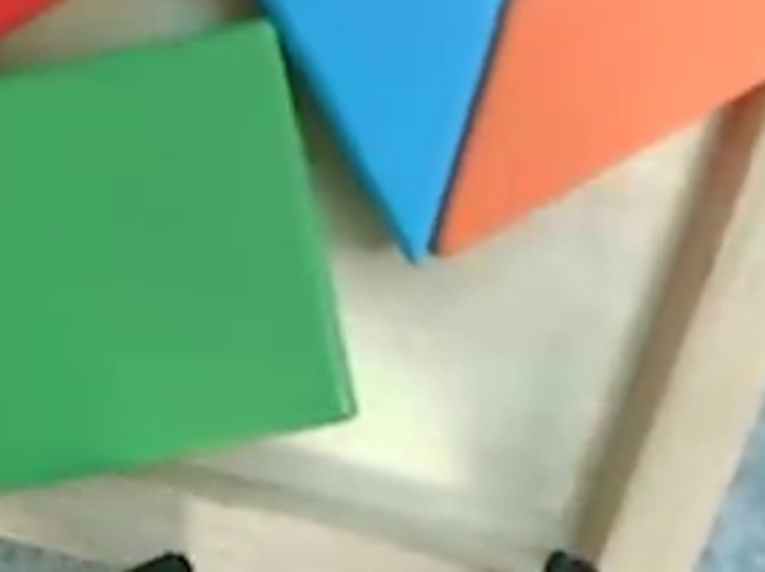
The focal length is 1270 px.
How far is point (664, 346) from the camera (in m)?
0.121
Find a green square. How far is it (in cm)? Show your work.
Location: (111, 208)
Edges: (76, 62), (163, 460)
Size in the image = √((163 − 76)² + (460 − 62)²) = 407 px
Actual size ≈ 3.6 cm
Depth = focal length × actual size / size in the image = 1270 × 3.6 / 407 = 11.2 cm
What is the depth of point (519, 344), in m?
0.123
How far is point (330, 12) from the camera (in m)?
0.107
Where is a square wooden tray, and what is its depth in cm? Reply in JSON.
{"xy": [565, 383], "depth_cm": 12.4}
